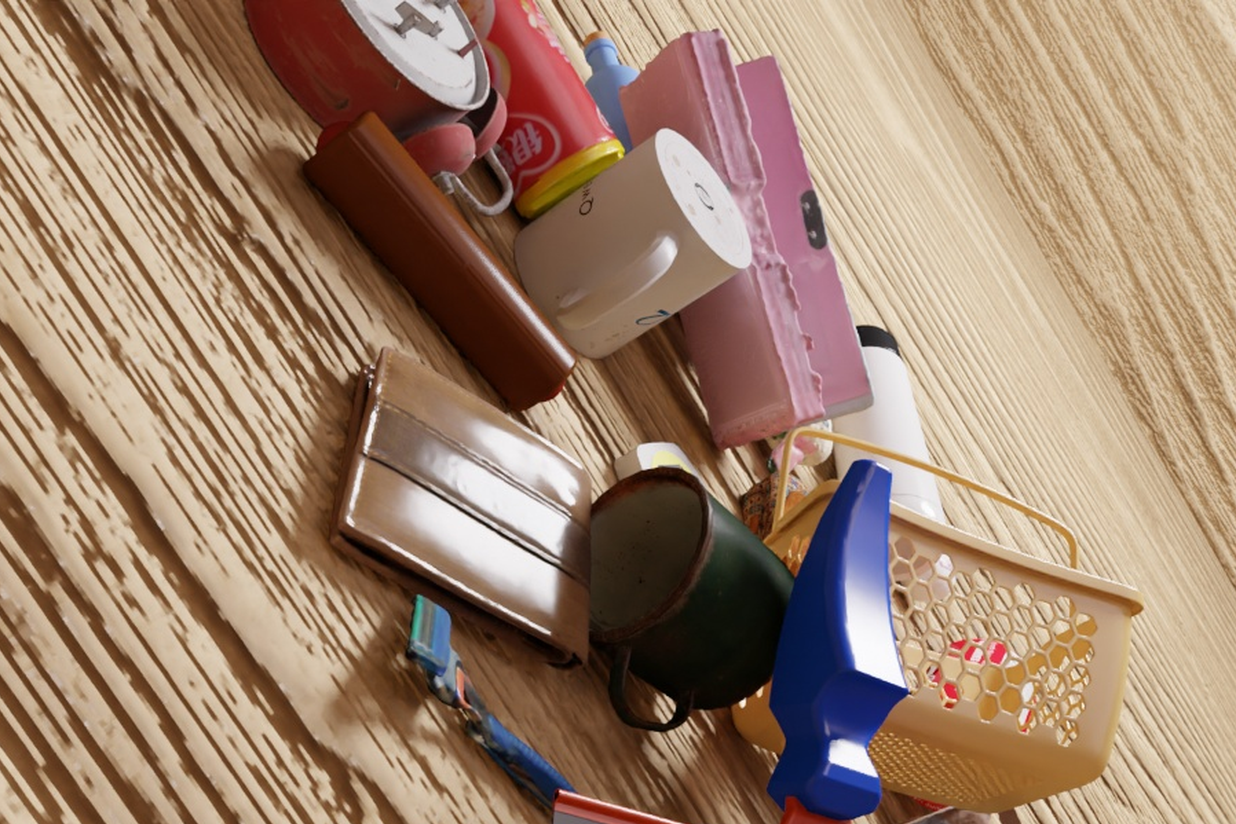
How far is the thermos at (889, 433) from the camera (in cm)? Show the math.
Opposite edges: (868, 324), (919, 515)
Actual size across the view ≈ 14.8 cm
Size in the image = sqrt((919 - 868)^2 + (515 - 324)^2) = 198 px
Focal length ≈ 1260 px
Distance = focal length * actual size / size in the image = 1260 * 14.8 / 198 = 94.2 cm
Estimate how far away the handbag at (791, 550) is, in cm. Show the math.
Opposite edges: (803, 493), (753, 744)
Actual size across the view ≈ 14.6 cm
Size in the image = sqrt((803 - 753)^2 + (744 - 493)^2) = 256 px
Distance = focal length * actual size / size in the image = 1260 * 14.6 / 256 = 71.9 cm
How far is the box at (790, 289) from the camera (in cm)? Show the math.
Opposite edges: (684, 34), (796, 424)
Actual size across the view ≈ 24.4 cm
Size in the image = sqrt((796 - 684)^2 + (424 - 34)^2) = 406 px
Distance = focal length * actual size / size in the image = 1260 * 24.4 / 406 = 75.7 cm
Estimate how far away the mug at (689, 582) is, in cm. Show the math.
Opposite edges: (666, 466), (666, 731)
Actual size across the view ≈ 11.6 cm
Size in the image = 731 - 466 = 265 px
Distance = focal length * actual size / size in the image = 1260 * 11.6 / 265 = 55.2 cm
